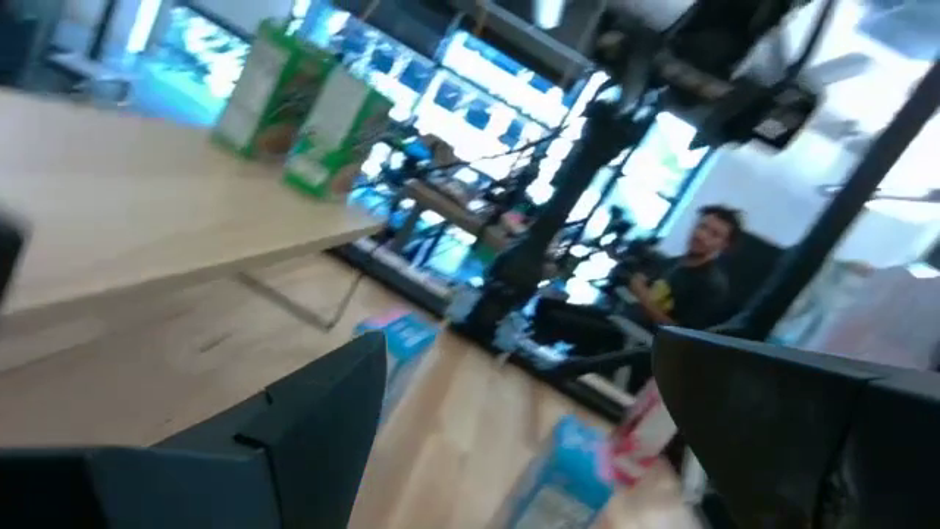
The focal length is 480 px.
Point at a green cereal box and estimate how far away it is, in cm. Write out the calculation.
Position in the image: (347, 119)
Edge pixels: (311, 193), (366, 84)
Size in pixels = sqrt((366 - 311)^2 + (193 - 84)^2) = 122 px
Real size: about 11.2 cm
Distance from the camera = focal length * real size / size in pixels = 480 * 11.2 / 122 = 44.1 cm
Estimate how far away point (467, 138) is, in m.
3.953
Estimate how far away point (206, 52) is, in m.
4.634
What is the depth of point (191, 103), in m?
4.363
